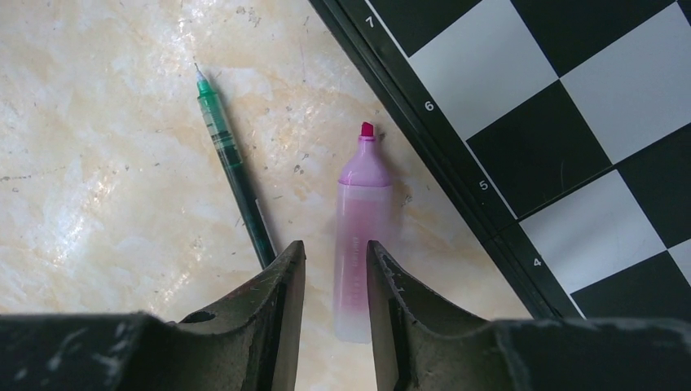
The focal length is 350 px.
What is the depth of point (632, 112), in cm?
11.4
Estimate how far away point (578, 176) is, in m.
0.123
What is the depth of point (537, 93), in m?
0.118
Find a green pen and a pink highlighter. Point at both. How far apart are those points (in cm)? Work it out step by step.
Green pen: at (209, 102), depth ~ 15.5 cm
Pink highlighter: at (363, 209), depth ~ 15.3 cm
Difference across the image ~ 8.3 cm
Depth difference = 15.5 - 15.3 = 0.2 cm
Distance = sqrt(difference across the image**2 + depth difference**2) = sqrt(8.3**2 + 0.2**2) = 8.3 cm
